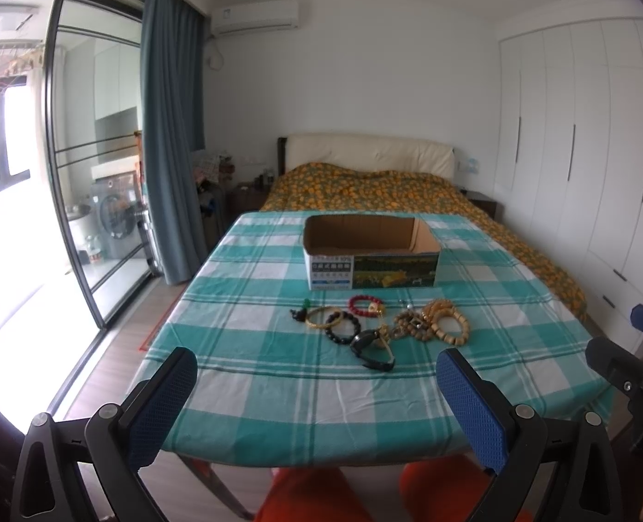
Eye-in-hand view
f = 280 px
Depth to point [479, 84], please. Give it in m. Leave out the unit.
2.26

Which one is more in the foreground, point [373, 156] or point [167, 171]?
point [167, 171]

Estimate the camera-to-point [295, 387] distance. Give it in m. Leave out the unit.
0.36

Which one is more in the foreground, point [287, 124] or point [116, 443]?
point [116, 443]

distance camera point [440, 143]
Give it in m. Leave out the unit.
2.48

